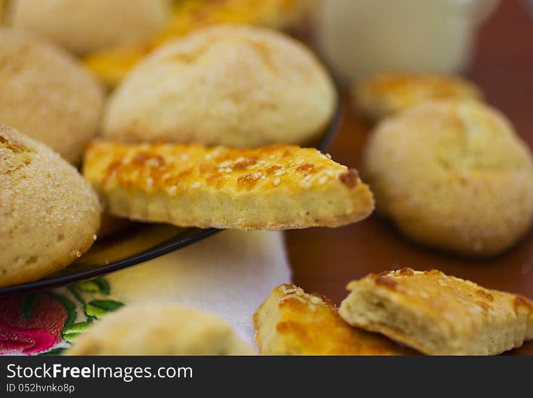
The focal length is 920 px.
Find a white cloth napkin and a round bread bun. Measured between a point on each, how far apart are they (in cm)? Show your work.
White cloth napkin: pixel (213, 275), depth: about 28.3 cm
Round bread bun: pixel (225, 91), depth: about 29.8 cm
Gap in the image plane: about 5.9 cm
Depth gap = 29.8 - 28.3 = 1.5 cm
Straight-line distance = sqrt(gap in the image plane^2 + depth gap^2) = sqrt(5.9^2 + 1.5^2) = 6.1 cm
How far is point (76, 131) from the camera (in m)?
0.309
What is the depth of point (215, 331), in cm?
21.8
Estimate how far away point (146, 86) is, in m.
0.314
